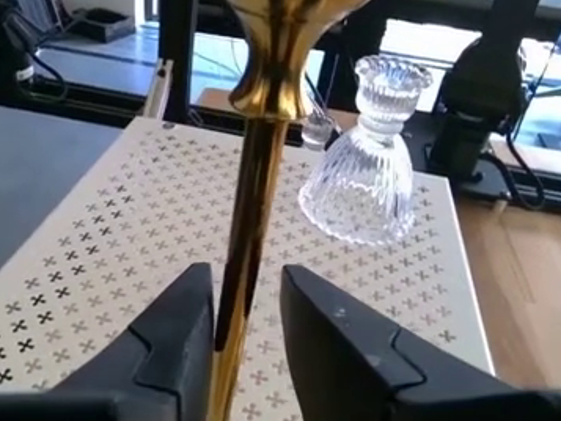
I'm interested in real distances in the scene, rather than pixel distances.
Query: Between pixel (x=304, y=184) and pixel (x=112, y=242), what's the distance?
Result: 13.4 centimetres
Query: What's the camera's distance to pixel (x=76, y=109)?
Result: 68.1 centimetres
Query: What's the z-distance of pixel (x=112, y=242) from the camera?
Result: 26.5 centimetres
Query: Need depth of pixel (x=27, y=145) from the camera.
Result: 208.9 centimetres
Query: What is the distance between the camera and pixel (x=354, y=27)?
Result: 102.9 centimetres
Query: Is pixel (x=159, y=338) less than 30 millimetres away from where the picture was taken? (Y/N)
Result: N
